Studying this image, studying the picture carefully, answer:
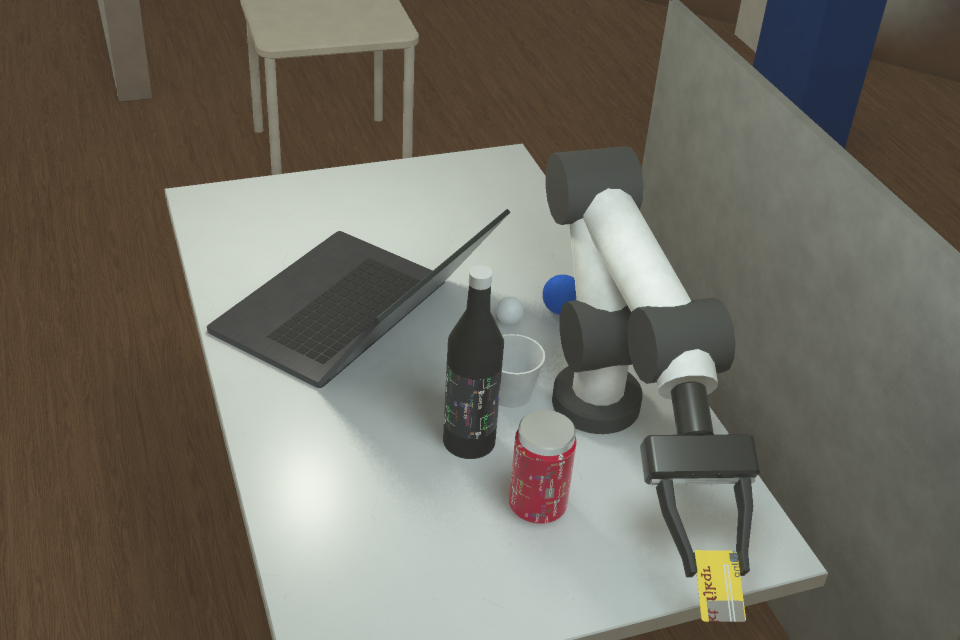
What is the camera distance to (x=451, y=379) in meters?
1.584

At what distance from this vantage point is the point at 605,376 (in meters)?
1.674

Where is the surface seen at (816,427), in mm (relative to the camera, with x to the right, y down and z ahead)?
(585, 187, 2031)

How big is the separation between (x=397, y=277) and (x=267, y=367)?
0.966ft

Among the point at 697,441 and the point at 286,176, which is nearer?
the point at 697,441

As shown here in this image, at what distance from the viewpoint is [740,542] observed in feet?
4.658

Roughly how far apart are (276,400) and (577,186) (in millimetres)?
546

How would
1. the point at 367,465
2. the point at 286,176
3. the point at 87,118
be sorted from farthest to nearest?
1. the point at 87,118
2. the point at 286,176
3. the point at 367,465

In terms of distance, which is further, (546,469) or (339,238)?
(339,238)

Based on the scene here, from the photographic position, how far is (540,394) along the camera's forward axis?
1772mm

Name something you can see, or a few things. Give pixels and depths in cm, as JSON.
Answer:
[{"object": "card", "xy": [719, 586], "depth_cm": 139.6}, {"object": "laptop", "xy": [333, 305], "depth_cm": 189.4}]

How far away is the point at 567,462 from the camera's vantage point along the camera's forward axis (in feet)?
4.940

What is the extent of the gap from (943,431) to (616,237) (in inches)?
22.83

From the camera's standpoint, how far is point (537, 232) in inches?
83.25

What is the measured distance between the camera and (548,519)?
155.9 cm

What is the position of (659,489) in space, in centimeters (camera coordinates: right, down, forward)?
(22.2, 21.0, 144.6)

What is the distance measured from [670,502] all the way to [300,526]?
0.486m

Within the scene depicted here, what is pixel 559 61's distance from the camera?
13.536 feet
